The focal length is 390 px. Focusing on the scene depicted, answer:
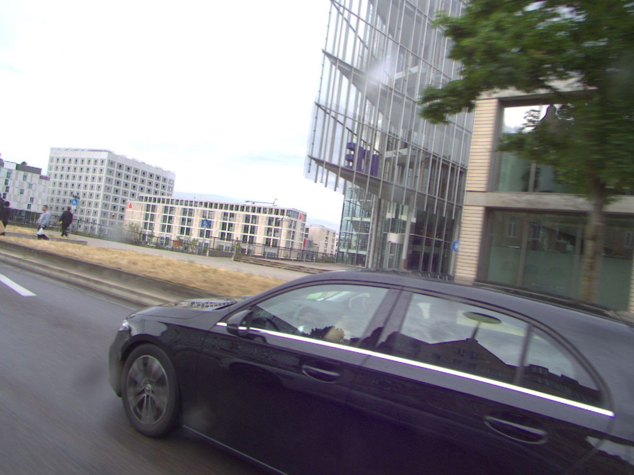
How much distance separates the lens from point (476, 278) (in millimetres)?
13246

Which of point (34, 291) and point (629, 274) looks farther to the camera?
point (629, 274)

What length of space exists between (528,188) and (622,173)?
28.8 feet

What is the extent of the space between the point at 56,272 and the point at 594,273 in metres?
11.4

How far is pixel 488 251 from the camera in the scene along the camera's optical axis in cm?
1348

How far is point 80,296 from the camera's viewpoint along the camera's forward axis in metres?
7.38

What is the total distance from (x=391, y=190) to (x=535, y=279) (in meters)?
21.6

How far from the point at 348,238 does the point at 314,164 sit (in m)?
18.3

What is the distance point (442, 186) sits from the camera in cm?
3821

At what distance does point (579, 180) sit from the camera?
27.4ft

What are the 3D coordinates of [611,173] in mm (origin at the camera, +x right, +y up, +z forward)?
(5111, 1064, 6703)

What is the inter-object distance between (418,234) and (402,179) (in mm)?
5649

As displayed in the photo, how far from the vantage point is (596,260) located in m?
7.36

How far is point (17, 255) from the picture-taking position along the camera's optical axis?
414 inches

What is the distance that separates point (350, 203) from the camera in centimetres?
4759

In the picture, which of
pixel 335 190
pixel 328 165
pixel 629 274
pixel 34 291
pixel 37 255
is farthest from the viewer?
pixel 335 190

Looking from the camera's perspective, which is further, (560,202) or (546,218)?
(546,218)

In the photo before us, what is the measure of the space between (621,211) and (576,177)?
480 centimetres

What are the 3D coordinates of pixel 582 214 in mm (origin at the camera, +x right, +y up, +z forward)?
(8364, 696, 12129)

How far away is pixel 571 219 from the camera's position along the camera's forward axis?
1352cm

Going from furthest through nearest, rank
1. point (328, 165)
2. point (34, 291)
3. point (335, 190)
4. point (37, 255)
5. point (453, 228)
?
point (453, 228), point (335, 190), point (328, 165), point (37, 255), point (34, 291)

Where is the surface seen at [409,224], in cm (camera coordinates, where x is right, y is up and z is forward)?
(831, 115, 3473)
